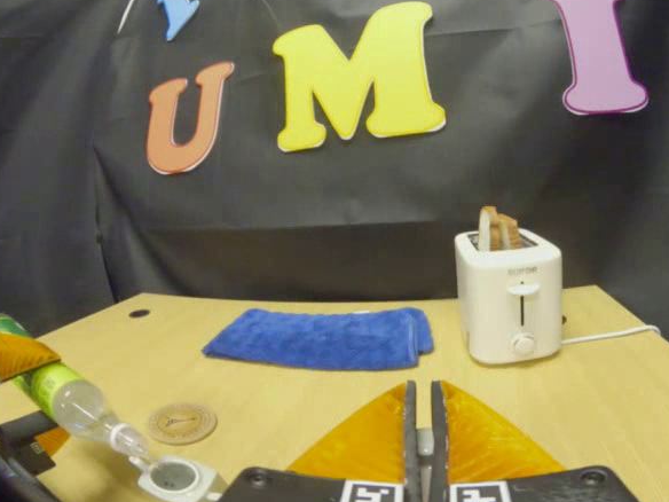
Comparing how far the blue cloth at pixel <321, 338> and the toaster at pixel <509, 296> are from the camera, the nearer is the toaster.
The 3D distance between the blue cloth at pixel <321, 338> and pixel <323, 173> comes to 338 mm.
The distance between the camera and pixel <199, 156> comes out to 829 mm.
The estimated distance from pixel <199, 156> to pixel <304, 29> is 395 mm.
Of pixel <597, 272> and pixel <304, 29>, the camera is farther from pixel <304, 29>.
The scene depth at pixel <181, 97> is 851 mm.
Seen from the camera, of pixel <577, 211> and pixel <323, 173> the further one is pixel <323, 173>.
